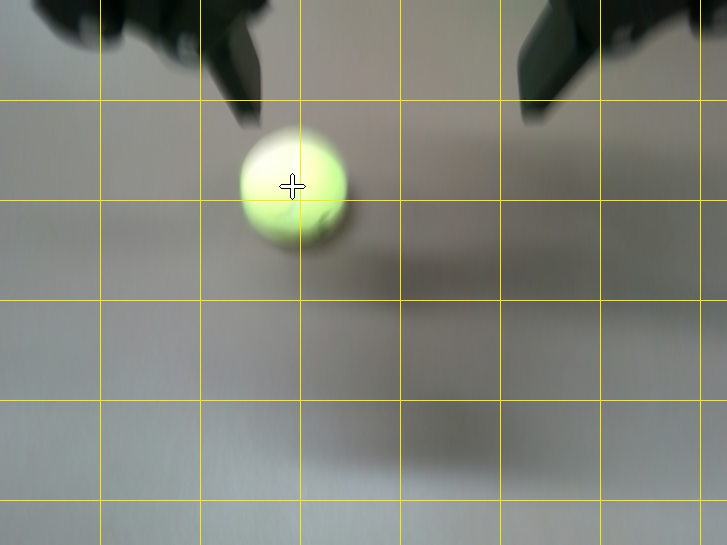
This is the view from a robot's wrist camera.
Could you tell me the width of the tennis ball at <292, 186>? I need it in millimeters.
66
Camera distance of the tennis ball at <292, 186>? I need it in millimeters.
251
